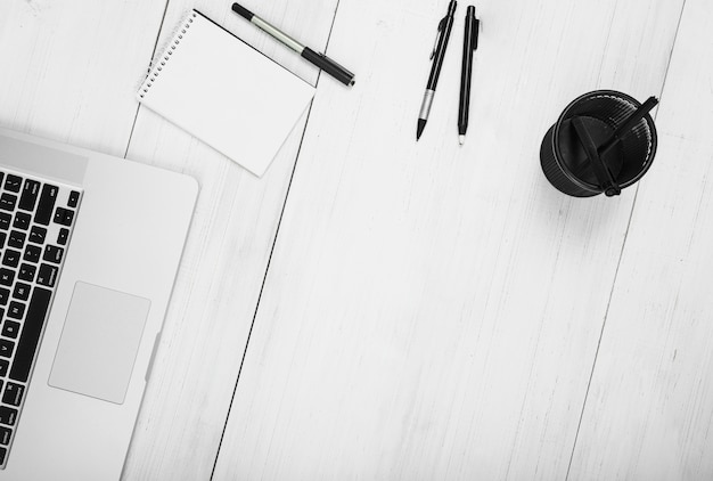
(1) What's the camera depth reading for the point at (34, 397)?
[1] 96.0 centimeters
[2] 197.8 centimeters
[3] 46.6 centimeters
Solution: [1]
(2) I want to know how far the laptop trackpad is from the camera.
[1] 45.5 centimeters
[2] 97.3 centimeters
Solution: [2]
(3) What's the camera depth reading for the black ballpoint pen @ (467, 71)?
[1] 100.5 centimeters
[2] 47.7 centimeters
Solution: [1]
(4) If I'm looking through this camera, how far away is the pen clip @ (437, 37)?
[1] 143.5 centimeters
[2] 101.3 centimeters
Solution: [2]
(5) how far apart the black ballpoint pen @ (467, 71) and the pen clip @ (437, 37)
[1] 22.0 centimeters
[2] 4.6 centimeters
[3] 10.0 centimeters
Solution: [2]
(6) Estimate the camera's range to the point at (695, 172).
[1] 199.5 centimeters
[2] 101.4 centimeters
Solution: [2]
